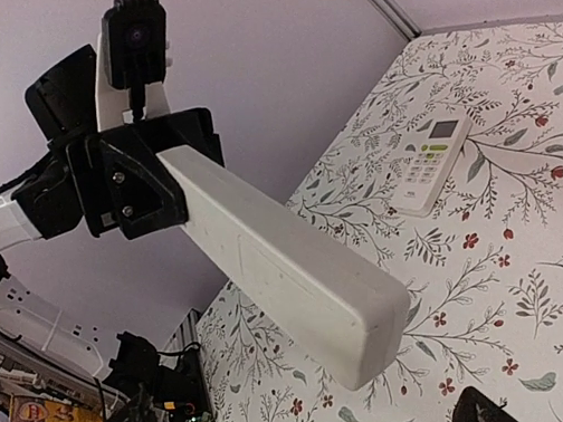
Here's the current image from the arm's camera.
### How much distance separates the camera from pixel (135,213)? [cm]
21.4cm.

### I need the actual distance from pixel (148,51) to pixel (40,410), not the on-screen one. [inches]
32.6in.

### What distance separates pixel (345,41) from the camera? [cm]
68.7cm.

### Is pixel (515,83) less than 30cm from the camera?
No.

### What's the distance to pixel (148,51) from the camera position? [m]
0.203m.

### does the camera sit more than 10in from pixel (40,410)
Yes.

